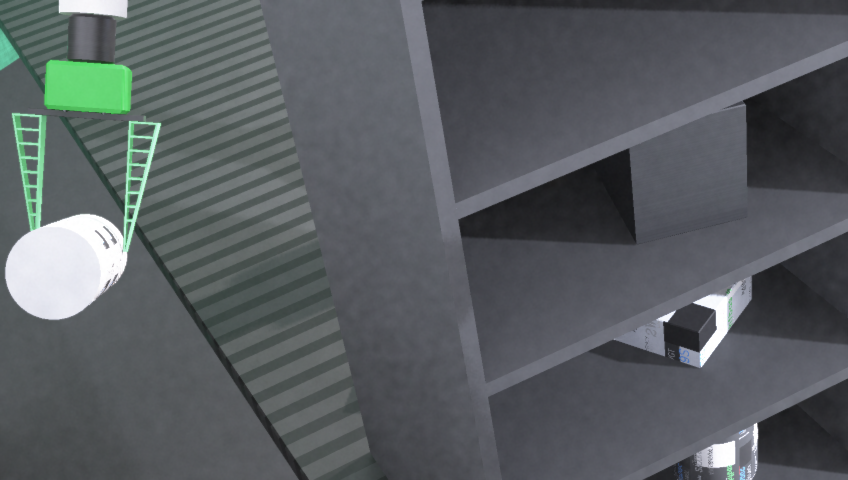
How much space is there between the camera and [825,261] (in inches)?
44.78

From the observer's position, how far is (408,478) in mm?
1208

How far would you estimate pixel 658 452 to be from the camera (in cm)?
105.5

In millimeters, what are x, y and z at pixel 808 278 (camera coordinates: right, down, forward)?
(318, 32, 1172)

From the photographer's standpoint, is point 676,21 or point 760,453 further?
point 760,453

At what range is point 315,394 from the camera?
4.586 feet

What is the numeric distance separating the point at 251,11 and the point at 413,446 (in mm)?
1089

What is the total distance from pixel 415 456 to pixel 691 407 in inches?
8.90

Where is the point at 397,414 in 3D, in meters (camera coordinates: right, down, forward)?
(-0.022, 0.142, 1.151)

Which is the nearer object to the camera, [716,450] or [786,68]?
[786,68]

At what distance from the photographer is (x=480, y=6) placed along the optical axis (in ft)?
3.38

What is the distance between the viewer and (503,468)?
1065mm

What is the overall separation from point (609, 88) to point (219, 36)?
1.20m

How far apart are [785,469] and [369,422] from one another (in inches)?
14.34

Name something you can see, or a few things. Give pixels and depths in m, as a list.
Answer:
- bottle (65,266): 1.149 m

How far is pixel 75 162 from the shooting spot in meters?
3.50

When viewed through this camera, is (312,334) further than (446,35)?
Yes

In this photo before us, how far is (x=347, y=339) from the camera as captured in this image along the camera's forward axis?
3.997ft
